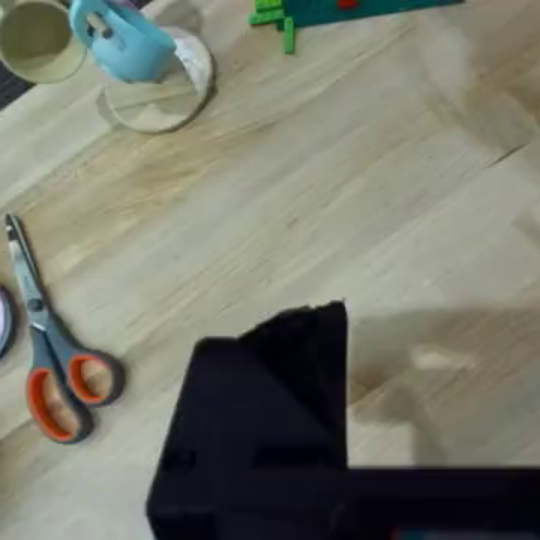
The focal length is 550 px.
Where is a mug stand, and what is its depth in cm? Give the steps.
Position in the image: (152, 107)
Endpoints: (123, 124), (206, 48)
Size in the image = sqrt((206 - 123)**2 + (124 - 48)**2) = 113 px
Real size ~ 9.9 cm
Depth = focal length * real size / size in the image = 550 * 9.9 / 113 = 48.2 cm
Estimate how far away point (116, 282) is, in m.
0.462
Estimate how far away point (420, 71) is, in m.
0.447
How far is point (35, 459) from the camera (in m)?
0.445
